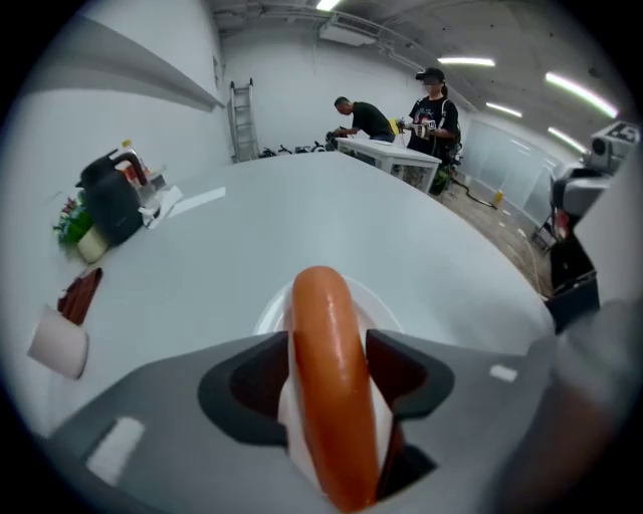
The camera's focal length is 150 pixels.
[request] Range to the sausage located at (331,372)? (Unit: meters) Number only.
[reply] 0.085
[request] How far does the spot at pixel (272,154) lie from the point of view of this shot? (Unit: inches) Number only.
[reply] 100.5
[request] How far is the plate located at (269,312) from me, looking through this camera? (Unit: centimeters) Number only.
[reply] 12.7
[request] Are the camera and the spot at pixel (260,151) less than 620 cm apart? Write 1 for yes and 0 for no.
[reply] 1
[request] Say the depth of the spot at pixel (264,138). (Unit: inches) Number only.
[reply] 97.1
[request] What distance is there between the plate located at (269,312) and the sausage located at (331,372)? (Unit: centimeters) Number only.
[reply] 7.2
